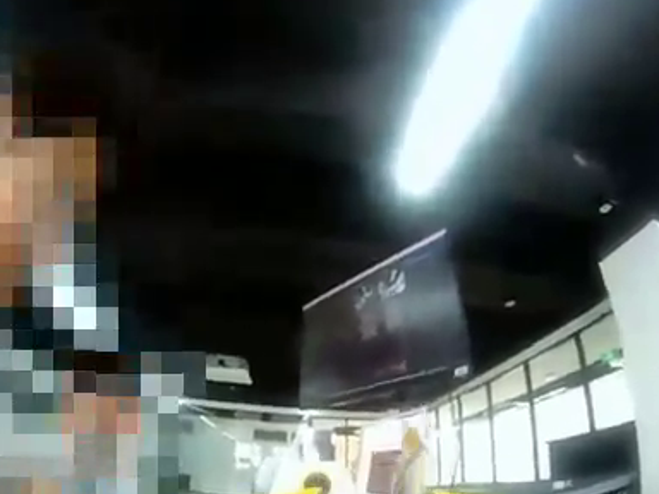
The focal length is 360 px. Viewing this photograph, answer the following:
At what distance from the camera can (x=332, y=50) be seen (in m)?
1.798

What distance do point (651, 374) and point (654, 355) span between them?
14.4 centimetres

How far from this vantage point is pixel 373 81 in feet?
6.279

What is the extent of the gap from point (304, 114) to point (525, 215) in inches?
68.75

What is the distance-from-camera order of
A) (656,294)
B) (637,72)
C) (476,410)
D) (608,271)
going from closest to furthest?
(637,72), (656,294), (608,271), (476,410)

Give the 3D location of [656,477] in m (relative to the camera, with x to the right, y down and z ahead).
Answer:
(2.238, 1.459, 1.324)

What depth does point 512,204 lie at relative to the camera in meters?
2.432

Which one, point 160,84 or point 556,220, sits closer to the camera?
point 160,84

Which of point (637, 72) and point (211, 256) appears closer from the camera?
point (637, 72)

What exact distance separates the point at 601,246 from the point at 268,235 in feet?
9.260

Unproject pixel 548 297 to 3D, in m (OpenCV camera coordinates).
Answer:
(2.148, 0.423, 3.097)

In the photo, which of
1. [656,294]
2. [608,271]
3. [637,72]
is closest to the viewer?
[637,72]

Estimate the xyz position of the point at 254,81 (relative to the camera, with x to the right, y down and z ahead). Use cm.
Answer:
(-45.5, -99.0, 195.7)

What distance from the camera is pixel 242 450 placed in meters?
4.417

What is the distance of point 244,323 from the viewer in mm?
3760

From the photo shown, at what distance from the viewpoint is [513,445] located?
3.865 meters

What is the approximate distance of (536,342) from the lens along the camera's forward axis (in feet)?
12.876

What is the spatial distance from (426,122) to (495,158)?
715 millimetres

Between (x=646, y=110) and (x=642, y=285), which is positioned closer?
(x=646, y=110)

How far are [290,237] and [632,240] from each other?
109.91 inches

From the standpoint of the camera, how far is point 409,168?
198.2 centimetres

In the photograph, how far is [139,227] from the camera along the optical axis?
9.299 feet

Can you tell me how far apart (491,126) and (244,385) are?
458.8cm
